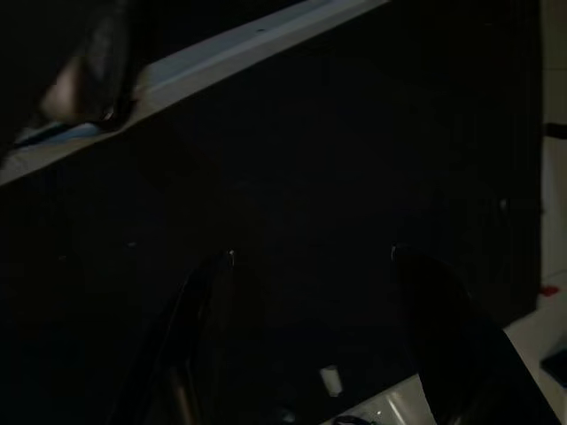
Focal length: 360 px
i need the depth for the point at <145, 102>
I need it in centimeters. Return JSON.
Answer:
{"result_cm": 48.6}
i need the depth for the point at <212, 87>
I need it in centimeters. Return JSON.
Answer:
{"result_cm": 49.6}
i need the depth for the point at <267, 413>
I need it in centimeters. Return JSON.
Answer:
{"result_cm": 68.4}
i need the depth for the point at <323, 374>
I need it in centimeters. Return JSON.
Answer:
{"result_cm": 68.8}
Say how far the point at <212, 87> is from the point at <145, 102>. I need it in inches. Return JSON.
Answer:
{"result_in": 3.6}
